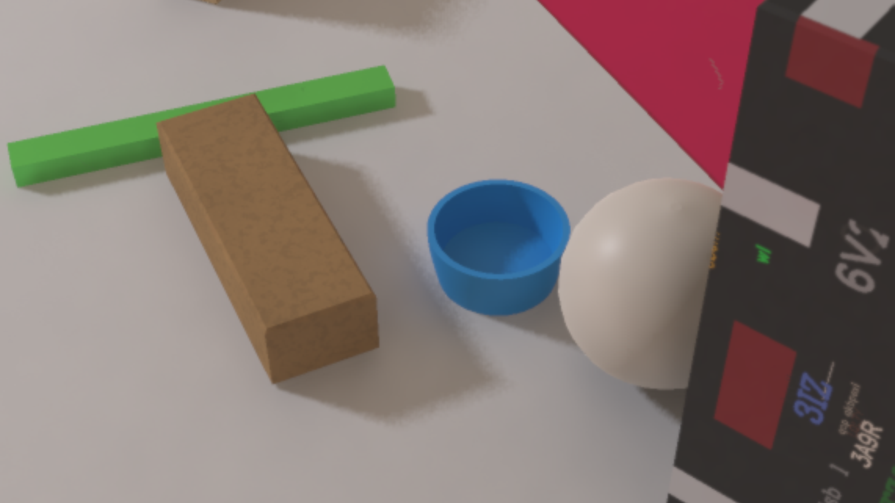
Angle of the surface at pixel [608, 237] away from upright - 53°
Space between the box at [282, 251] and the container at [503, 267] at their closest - 0.7 inches
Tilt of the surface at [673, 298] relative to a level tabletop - 50°
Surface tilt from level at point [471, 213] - 80°
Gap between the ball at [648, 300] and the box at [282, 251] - 1.5 inches
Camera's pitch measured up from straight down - 45°
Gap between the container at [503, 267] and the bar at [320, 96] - 1.9 inches
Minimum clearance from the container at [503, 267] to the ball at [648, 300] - 0.2 inches
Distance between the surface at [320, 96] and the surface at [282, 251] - 2.6 inches
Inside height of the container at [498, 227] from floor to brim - 0.4 inches
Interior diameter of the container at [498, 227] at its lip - 1.1 inches
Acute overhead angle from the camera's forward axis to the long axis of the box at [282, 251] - 25°
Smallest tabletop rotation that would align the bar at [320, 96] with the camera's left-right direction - 18°
